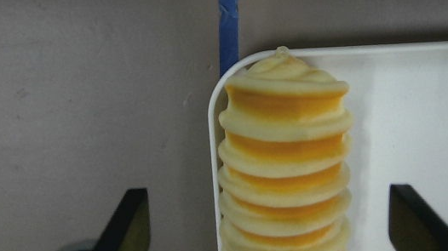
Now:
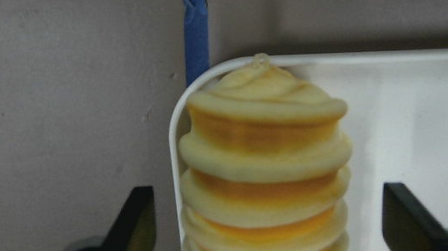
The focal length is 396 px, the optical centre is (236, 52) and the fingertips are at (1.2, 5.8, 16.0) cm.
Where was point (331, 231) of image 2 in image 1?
[338, 184]
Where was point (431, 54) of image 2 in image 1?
[412, 46]
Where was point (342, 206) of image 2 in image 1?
[346, 167]
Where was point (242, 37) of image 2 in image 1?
[265, 36]
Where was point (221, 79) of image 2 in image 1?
[250, 67]
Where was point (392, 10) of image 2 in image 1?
[381, 13]
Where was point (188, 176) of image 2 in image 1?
[227, 142]
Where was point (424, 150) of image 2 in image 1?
[410, 124]
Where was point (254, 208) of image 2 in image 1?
[280, 161]
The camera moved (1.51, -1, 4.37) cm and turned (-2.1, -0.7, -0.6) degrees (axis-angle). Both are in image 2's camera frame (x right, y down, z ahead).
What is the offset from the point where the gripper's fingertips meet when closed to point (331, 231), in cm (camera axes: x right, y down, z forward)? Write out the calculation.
Same point in image 1: (338, 184)
Lens distortion: small
Without the rotation = (338, 184) rotated by (2.1, 0.7, 0.6) degrees = (341, 170)
Disparity in y = 170 − 231 = -61 px
Pixels from centre = 170 − 52 = 118 px
Depth = (focal length × move down − pixels from centre × move ahead) / disparity = (396 × (-1) − 118 × 4.37) / (-61) = (-396 − 515.66) / (-61) = -911.66 / (-61) = 14.9 cm
Right of the camera = (x − centre x) × depth / focal length = (331 − 236) × 14.9 / 396 = 3.6 cm
Down from the camera = (y − centre y) × depth / focal length = (231 − 52) × 14.9 / 396 = 6.7 cm
From the fingertips = (right, down, depth) − fingertips = (3.6, 6.7, 14.9) − (1.2, 5.8, 16.0) = (2.4, 0.9, -1.1) cm
Would closing now pinch that exact spot? maybe
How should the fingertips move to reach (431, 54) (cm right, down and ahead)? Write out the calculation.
Same point in image 1: (412, 46)
Lens distortion: small
Without the rotation = (412, 46) rotated by (2.1, 0.7, 0.6) degrees = (418, 33)
Disparity in y = 33 − 54 = -21 px
Pixels from centre = 33 − 52 = -19 px
Depth = (focal length × move down − pixels from centre × move ahead) / disparity = (396 × (-1) − (-19) × 4.37) / (-21) = (-396 − (-83.03)) / (-21) = -312.97 / (-21) = 14.9 cm
Right of the camera = (x − centre x) × depth / focal length = (431 − 236) × 14.9 / 396 = 7.3 cm
Down from the camera = (y − centre y) × depth / focal length = (54 − 52) × 14.9 / 396 = 0.1 cm
From the fingertips = (right, down, depth) − fingertips = (7.3, 0.1, 14.9) − (1.2, 5.8, 16.0) = (6.1, -5.7, -1.1) cm
Would closing now pinch that exact spot? no
